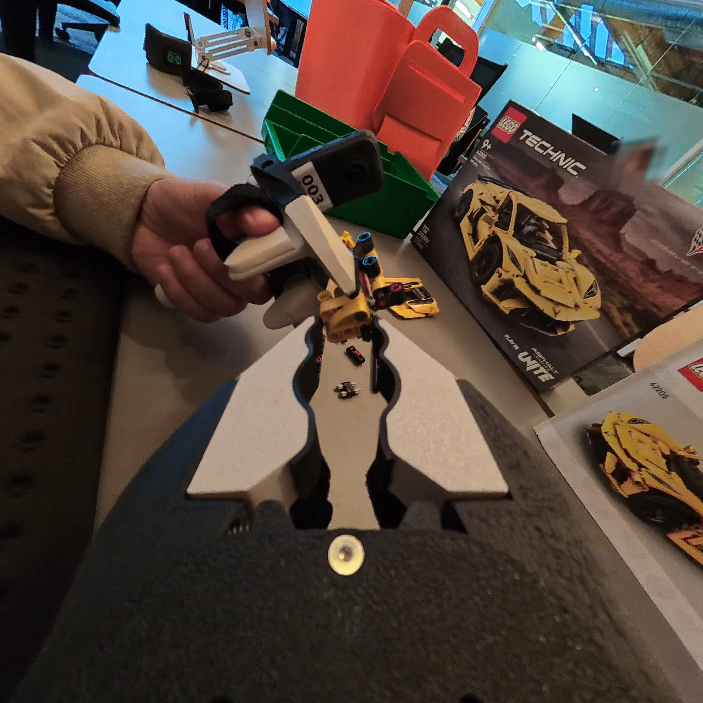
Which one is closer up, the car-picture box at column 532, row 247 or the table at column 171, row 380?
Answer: the table
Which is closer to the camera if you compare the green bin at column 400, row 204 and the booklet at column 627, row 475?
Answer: the booklet
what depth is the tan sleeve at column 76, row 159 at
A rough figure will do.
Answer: 203mm
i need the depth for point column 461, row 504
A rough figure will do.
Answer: 61mm
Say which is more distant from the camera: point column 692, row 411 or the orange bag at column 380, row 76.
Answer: the orange bag at column 380, row 76
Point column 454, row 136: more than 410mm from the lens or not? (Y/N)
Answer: Y
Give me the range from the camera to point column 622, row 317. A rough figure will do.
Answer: 374mm
